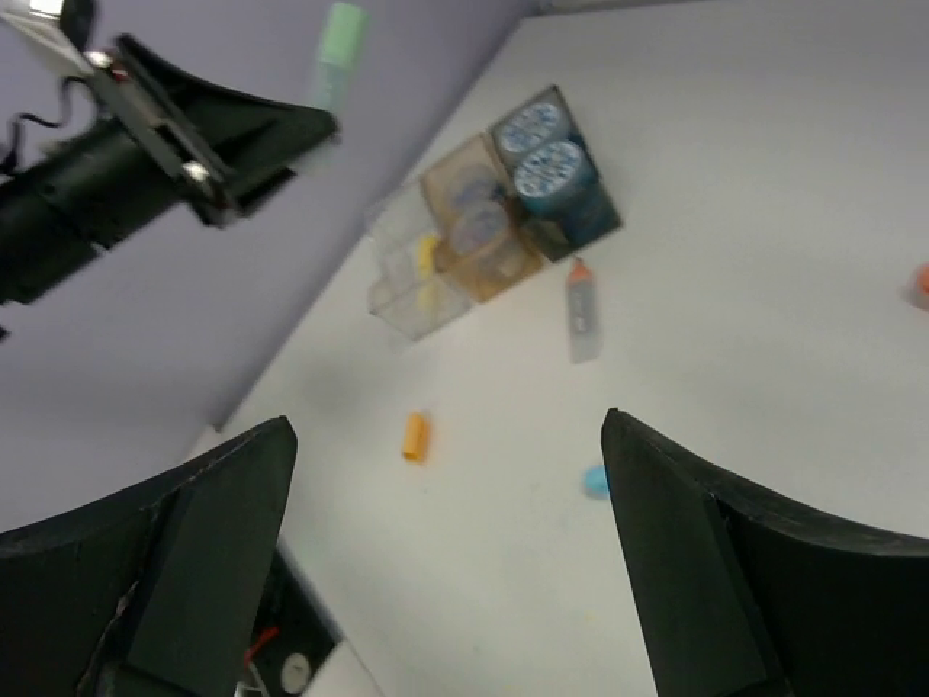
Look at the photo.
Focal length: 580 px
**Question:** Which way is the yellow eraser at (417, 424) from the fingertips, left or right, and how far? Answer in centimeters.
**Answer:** Looks like 3.8 cm to the left.

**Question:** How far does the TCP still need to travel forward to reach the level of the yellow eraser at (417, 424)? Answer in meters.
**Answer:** The yellow eraser at (417, 424) is 0.199 m ahead.

